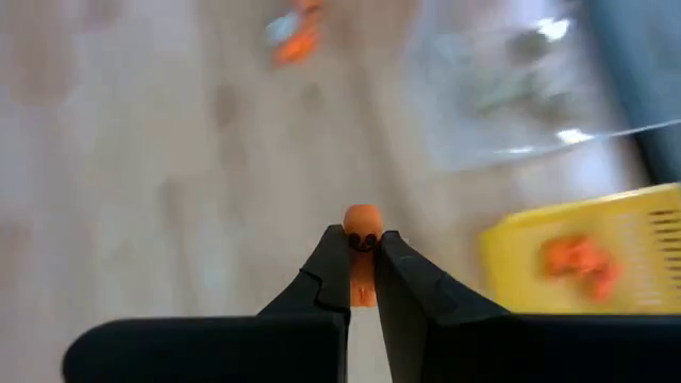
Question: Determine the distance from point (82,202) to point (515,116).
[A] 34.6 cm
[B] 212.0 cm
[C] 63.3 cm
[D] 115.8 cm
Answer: [A]

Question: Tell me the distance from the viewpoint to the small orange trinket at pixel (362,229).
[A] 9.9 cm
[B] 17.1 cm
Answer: [A]

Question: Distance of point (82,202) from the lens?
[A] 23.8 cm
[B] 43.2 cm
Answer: [A]

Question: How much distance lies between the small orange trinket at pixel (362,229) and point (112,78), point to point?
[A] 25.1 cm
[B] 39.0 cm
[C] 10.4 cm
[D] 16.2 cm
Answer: [A]

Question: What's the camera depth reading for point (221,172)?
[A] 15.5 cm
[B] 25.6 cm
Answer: [B]

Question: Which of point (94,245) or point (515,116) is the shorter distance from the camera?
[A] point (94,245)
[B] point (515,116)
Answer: [A]

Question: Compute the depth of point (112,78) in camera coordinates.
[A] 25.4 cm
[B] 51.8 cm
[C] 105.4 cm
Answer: [A]

